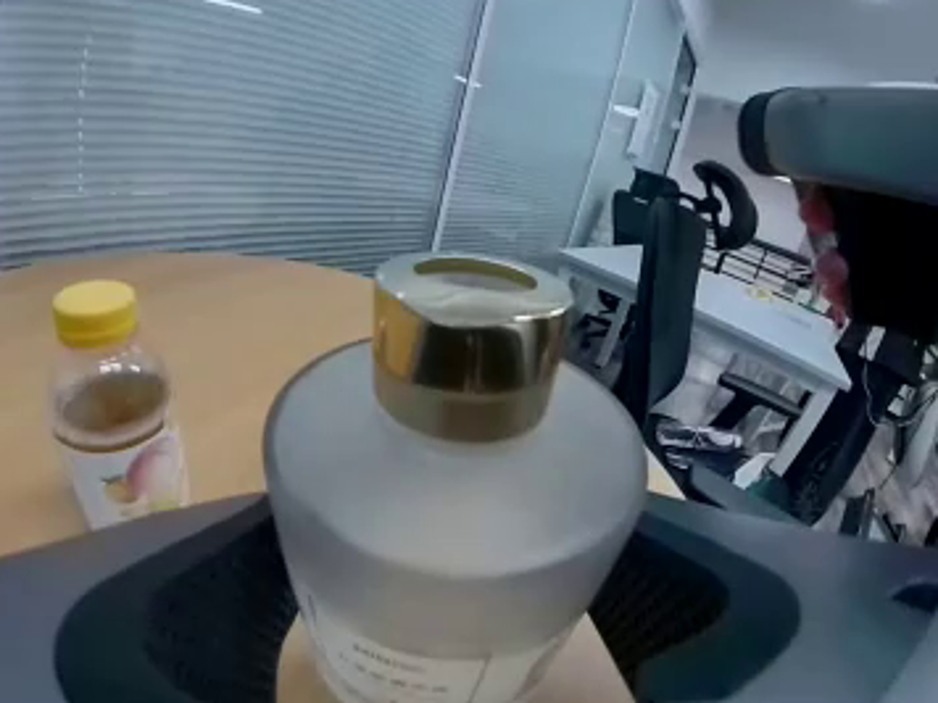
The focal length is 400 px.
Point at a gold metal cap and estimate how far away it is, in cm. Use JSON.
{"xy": [470, 335], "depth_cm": 4.6}
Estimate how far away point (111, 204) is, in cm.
56.2
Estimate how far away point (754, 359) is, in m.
0.96
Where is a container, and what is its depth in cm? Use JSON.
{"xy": [457, 485], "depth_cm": 5.3}
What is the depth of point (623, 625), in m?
0.06
